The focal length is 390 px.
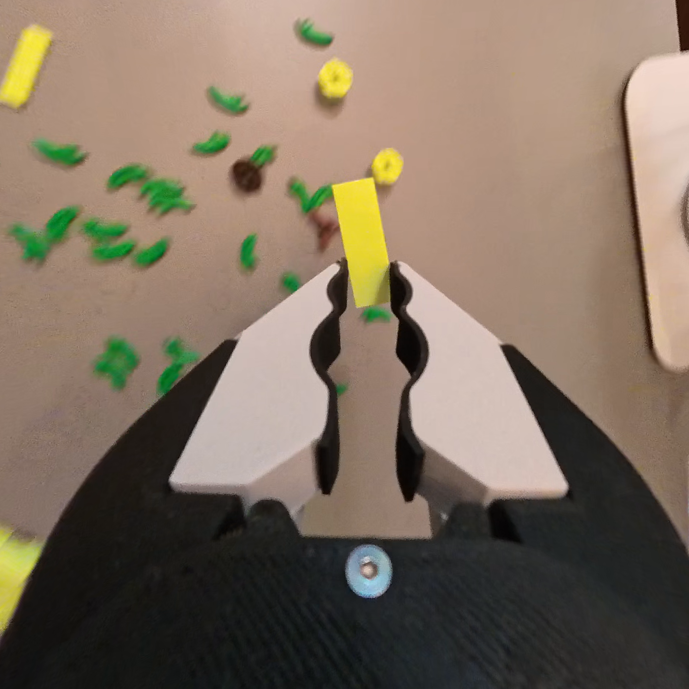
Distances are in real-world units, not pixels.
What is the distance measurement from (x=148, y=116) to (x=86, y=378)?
12.6cm

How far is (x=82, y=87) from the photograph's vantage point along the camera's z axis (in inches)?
6.66

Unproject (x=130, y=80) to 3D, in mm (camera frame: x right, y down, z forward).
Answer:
(-97, -121, 172)

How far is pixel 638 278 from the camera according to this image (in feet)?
0.879

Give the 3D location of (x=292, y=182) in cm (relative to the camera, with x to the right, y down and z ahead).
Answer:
(-2.6, -8.4, 19.5)

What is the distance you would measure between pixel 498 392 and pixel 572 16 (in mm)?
278

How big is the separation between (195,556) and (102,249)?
172 millimetres

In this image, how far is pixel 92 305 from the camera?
0.190m

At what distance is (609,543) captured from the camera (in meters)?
0.058

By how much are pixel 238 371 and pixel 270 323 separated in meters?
0.017

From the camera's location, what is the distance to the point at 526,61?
21.4cm

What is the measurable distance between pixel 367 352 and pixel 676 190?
256 millimetres

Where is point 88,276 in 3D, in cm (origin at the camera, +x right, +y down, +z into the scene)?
(-11.7, -3.3, 18.7)

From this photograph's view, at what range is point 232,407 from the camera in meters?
0.081

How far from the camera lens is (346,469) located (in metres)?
0.240

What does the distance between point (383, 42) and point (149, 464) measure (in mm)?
227

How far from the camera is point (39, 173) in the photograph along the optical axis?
0.173 metres

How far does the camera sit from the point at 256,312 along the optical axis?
0.209 m
